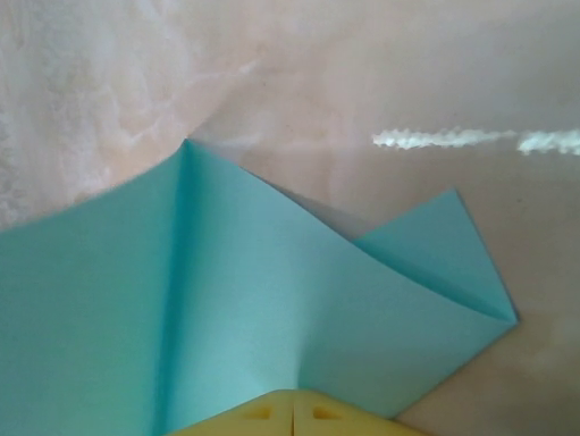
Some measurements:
The range offset of the surface at <57, 141> beyond the surface at <156, 106> is 6 cm.
Comparing the surface at <142, 81> with the surface at <303, 332>, the nearer to the camera is the surface at <303, 332>.
The surface at <249, 214> and the surface at <59, 0> are 11 cm apart.
